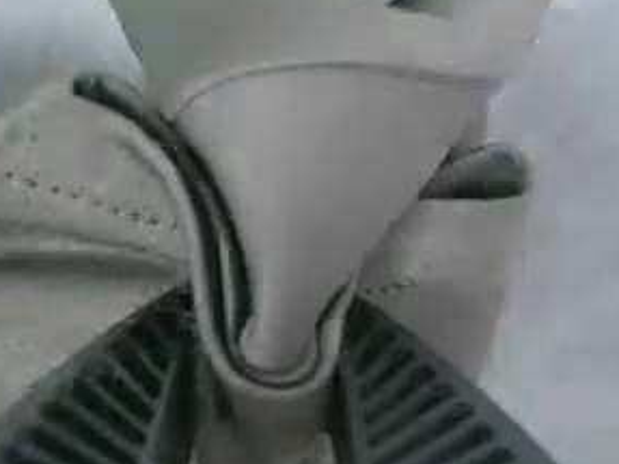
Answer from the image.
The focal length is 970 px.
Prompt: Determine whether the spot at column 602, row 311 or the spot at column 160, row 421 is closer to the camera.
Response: Weighing the spot at column 602, row 311 against the spot at column 160, row 421 for camera distance, the nearer is the spot at column 160, row 421.

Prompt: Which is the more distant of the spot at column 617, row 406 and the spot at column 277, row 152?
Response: Comparing how far the spot at column 617, row 406 and the spot at column 277, row 152 are from the camera, the farther is the spot at column 617, row 406.

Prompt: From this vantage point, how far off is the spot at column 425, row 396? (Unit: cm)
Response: The spot at column 425, row 396 has a depth from the camera of 11.0 cm.

